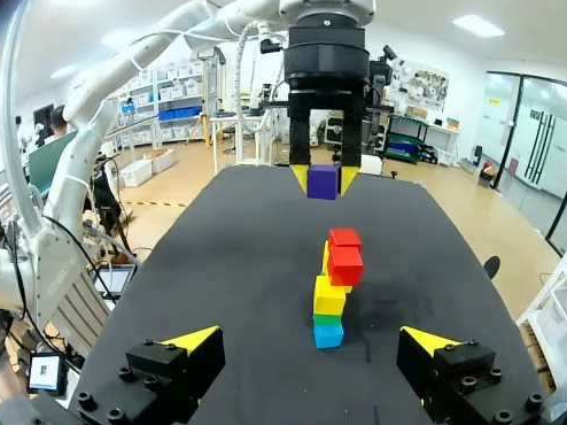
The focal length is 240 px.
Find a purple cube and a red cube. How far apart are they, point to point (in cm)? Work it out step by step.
Purple cube: pixel (324, 178), depth ≈ 23.7 cm
Red cube: pixel (343, 264), depth ≈ 23.7 cm
Offset in the image plane ≈ 8.8 cm
Depth offset = 23.7 - 23.7 = 0.0 cm
Distance = √(offset in the image plane² + depth offset²) = √(8.8² + 0.0²) = 8.8 cm
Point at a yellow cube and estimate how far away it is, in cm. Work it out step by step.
Pixel: (328, 302)
Edges: (315, 294), (345, 296)
Size in the image = √((345 - 315)² + (296 - 294)²) = 30 px
Real size ≈ 3.1 cm
Depth = focal length × real size / size in the image = 240 × 3.1 / 30 = 24.8 cm
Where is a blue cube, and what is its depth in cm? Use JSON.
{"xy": [328, 334], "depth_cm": 27.0}
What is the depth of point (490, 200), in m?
2.973
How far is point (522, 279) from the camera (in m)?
1.593
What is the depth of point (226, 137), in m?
3.734
